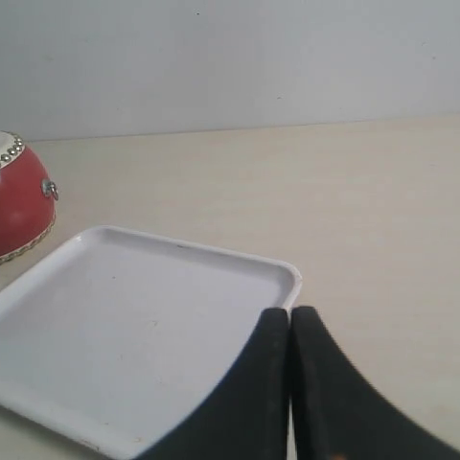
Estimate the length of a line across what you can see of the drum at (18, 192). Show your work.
Real size ≈ 12.0 cm
Edges: (18, 136), (18, 254)
Size in the image = 254 - 136 = 118 px
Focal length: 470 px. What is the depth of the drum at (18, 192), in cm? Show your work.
Distance from the camera = focal length × real size / size in the image = 470 × 12.0 / 118 = 47.8 cm
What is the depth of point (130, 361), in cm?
35.3
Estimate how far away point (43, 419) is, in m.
0.317
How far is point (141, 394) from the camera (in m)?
0.329
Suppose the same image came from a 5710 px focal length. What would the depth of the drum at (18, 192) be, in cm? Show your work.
Distance from the camera = focal length × real size / size in the image = 5710 × 12.0 / 118 = 580.7 cm
